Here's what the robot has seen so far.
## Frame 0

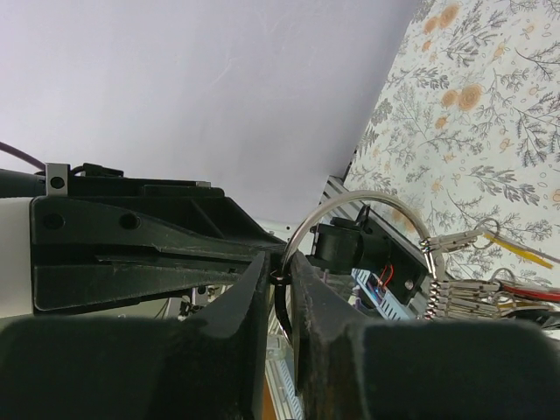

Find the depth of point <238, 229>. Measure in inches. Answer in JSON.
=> {"value_in": 7.6}
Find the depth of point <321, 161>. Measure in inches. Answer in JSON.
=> {"value_in": 33.0}
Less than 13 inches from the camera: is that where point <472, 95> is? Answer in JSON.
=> {"value": false}
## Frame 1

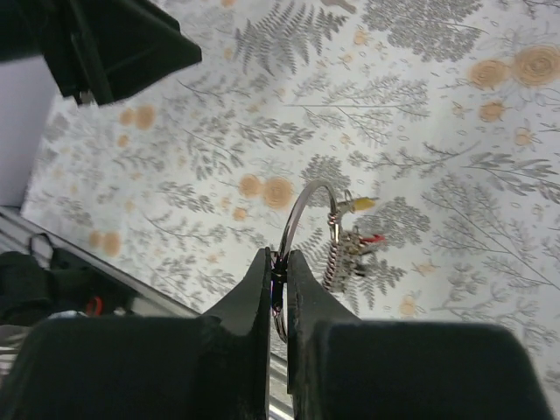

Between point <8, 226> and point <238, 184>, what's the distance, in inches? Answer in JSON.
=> {"value_in": 20.3}
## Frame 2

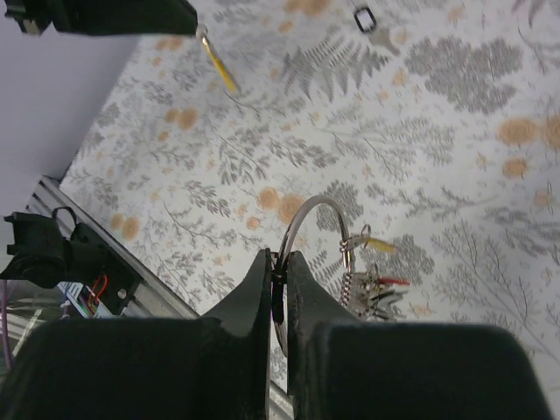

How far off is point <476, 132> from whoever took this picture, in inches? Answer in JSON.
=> {"value_in": 13.9}
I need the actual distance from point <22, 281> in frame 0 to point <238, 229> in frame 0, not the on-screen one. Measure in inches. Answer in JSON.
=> {"value_in": 4.1}
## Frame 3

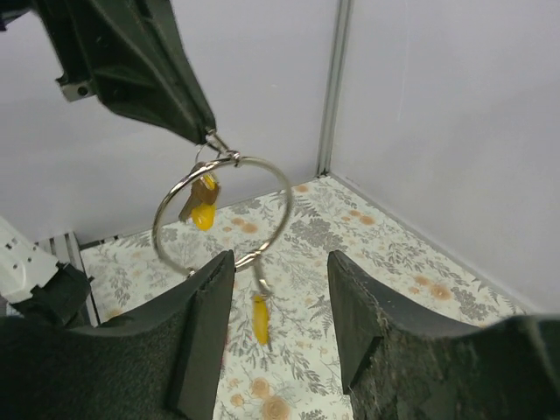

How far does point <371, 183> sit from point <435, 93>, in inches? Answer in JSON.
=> {"value_in": 12.1}
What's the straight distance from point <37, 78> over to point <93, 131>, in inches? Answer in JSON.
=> {"value_in": 5.1}
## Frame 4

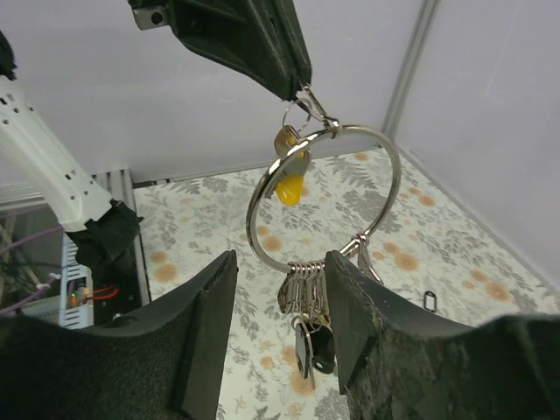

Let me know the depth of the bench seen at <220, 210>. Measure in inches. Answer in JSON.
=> {"value_in": 28.6}
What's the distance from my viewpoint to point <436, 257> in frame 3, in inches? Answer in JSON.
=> {"value_in": 30.9}
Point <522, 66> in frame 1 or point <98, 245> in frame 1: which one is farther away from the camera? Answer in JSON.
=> {"value": "point <98, 245> in frame 1"}
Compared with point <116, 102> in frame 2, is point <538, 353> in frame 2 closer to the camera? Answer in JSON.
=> {"value": true}
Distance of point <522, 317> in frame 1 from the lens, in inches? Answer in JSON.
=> {"value_in": 12.0}
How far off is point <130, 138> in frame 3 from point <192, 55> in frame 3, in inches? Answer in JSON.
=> {"value_in": 8.8}
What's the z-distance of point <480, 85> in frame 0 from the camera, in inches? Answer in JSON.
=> {"value_in": 19.2}
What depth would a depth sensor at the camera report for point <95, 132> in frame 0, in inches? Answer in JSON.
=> {"value_in": 27.1}
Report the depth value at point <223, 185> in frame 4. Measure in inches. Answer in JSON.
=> {"value_in": 31.0}
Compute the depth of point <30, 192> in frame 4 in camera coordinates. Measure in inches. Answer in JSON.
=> {"value_in": 27.9}
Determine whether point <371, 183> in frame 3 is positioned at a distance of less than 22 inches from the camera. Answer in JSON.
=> {"value": false}
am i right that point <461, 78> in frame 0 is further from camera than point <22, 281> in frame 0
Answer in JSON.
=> {"value": true}
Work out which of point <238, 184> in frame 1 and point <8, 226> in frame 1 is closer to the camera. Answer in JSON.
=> {"value": "point <238, 184> in frame 1"}
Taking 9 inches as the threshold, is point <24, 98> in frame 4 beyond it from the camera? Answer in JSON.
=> {"value": true}
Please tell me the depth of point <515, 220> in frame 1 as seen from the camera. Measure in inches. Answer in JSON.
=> {"value_in": 12.3}
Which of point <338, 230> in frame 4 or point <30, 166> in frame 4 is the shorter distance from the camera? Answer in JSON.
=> {"value": "point <30, 166> in frame 4"}
